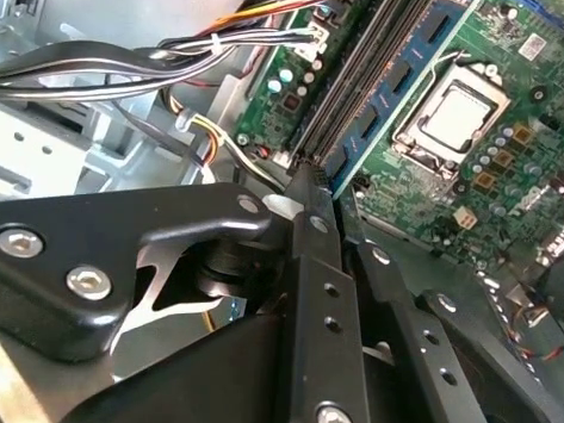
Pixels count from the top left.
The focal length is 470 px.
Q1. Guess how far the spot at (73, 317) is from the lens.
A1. 68 mm

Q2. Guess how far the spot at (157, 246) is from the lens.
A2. 93 mm

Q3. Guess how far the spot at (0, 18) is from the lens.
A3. 280 mm

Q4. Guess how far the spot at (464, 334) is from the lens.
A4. 110 mm

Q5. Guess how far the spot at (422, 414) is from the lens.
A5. 77 mm

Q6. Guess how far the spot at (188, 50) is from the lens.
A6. 234 mm

